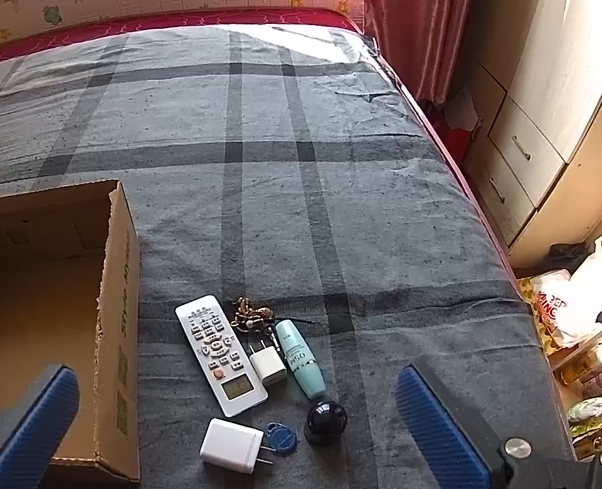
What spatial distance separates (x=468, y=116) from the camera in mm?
1316

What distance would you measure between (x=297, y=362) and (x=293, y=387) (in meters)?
0.027

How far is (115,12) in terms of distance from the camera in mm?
1091

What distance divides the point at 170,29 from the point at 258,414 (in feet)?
3.140

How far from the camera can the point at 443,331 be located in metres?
0.420

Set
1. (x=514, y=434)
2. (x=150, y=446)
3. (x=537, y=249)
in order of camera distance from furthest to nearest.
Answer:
(x=537, y=249) > (x=514, y=434) > (x=150, y=446)

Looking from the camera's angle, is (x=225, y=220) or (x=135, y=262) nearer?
(x=135, y=262)

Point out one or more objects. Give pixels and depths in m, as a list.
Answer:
- black knob [325,424]: 0.320 m
- blue tag [281,438]: 0.332 m
- white remote [221,363]: 0.366 m
- larger white charger [231,447]: 0.304 m
- teal bottle [300,360]: 0.374 m
- bed [311,172]: 0.585 m

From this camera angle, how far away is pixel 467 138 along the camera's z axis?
4.427ft

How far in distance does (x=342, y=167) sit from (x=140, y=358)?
0.409 meters

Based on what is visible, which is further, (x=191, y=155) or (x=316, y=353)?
(x=191, y=155)

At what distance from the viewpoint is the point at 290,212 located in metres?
0.526

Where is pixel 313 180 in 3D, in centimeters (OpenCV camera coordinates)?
(2.0, -9.5, 57.4)

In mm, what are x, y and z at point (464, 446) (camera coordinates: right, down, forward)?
(42, 48, 79)

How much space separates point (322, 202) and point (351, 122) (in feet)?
0.736

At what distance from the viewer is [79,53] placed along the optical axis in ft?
2.598

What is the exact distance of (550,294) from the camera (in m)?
1.081

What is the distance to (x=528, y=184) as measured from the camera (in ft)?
3.563
